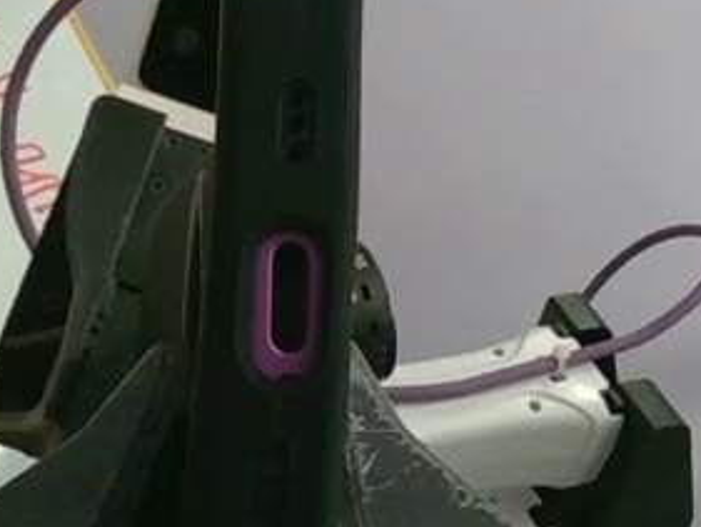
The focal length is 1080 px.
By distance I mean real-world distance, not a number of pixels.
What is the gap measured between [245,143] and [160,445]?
0.108ft

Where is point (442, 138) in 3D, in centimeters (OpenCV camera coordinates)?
(7.1, -9.8, 83.4)

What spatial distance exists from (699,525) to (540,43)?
40.9cm

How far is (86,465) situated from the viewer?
0.097m

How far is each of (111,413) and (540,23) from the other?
764mm

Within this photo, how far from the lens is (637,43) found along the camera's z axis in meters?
0.837

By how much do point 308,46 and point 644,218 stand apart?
0.805 meters

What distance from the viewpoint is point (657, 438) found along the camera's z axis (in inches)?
19.53

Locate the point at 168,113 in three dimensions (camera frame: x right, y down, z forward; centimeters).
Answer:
(-5.7, -4.7, 32.9)

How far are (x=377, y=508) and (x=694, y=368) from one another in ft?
2.743

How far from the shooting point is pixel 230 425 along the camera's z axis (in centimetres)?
8.4

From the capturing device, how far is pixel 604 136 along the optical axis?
0.845 meters

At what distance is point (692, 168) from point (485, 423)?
45.3cm

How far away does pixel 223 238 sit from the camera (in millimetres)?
86

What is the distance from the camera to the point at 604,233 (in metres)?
0.856

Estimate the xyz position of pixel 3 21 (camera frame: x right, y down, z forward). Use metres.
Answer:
(-0.233, -0.162, 0.700)

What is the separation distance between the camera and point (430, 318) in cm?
85.2

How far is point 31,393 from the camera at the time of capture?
27.2cm
